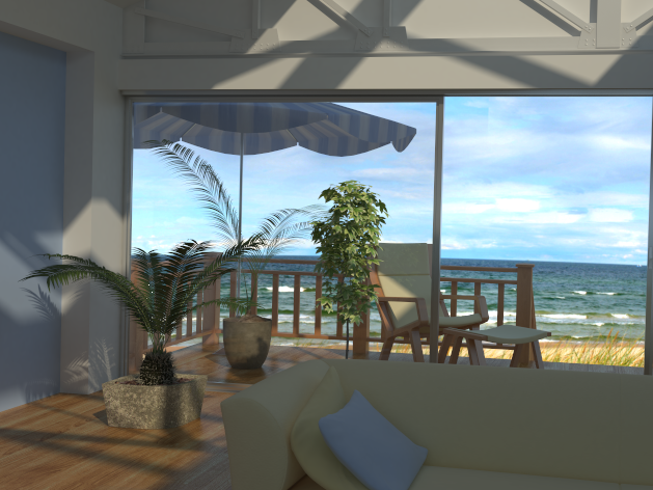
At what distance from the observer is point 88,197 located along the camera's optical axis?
6.03m

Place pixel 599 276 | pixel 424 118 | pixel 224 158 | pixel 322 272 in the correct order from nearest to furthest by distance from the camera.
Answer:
pixel 322 272 → pixel 424 118 → pixel 224 158 → pixel 599 276

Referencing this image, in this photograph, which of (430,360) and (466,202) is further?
(466,202)

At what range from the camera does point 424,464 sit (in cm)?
328

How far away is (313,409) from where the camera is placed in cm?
295

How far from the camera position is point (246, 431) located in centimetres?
282

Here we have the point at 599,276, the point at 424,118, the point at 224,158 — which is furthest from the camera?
the point at 599,276

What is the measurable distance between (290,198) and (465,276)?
6.46 metres

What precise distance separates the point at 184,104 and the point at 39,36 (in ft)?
3.55

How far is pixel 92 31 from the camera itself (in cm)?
596

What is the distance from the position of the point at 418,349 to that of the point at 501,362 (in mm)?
1931

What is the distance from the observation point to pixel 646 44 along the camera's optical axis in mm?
5358

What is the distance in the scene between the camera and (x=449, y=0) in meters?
5.74

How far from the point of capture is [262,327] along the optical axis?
6.17 m

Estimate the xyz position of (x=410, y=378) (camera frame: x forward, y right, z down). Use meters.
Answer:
(3.41, 0.31, 0.49)

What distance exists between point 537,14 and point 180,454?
10.9 ft

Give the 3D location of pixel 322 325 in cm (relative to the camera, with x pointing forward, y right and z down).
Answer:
(606, -2, 53)

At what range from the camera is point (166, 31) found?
6.28 m

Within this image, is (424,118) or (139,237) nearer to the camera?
(424,118)

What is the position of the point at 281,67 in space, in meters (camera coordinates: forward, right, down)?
(5.95, -0.29, -1.14)

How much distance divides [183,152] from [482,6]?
221cm

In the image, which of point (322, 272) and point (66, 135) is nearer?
point (322, 272)

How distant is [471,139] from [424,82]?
6547 millimetres
